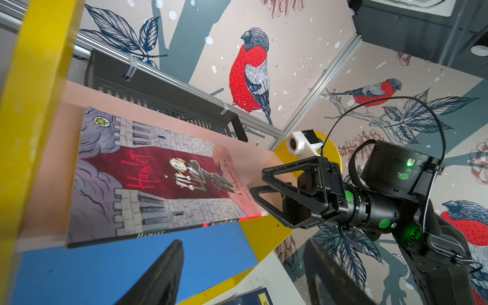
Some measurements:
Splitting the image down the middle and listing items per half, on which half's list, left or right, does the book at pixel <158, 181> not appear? right
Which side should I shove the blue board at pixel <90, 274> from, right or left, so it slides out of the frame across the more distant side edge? left
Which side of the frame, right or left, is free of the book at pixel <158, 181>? right
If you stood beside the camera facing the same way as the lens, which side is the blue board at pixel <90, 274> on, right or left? left
